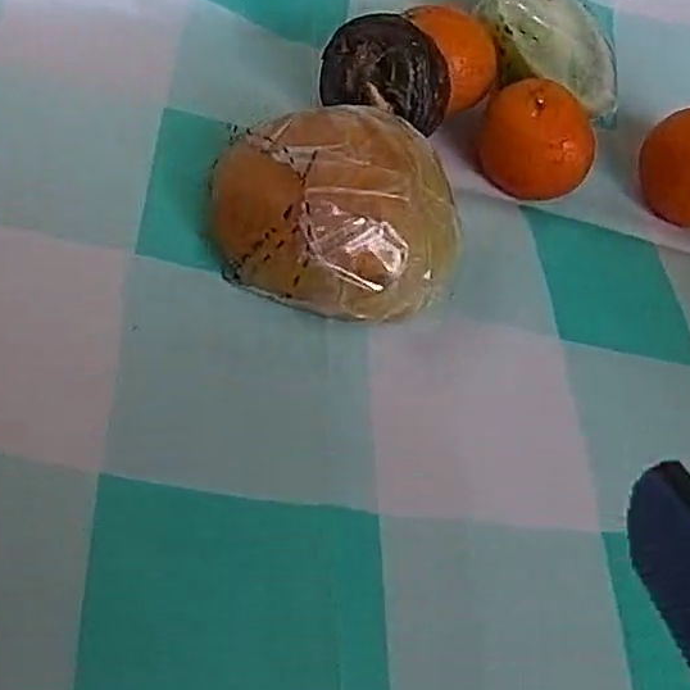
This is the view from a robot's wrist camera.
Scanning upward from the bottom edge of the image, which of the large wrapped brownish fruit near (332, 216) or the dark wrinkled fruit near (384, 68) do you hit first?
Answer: The large wrapped brownish fruit
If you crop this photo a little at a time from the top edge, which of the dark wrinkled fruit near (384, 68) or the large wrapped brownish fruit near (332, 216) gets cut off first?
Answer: The dark wrinkled fruit
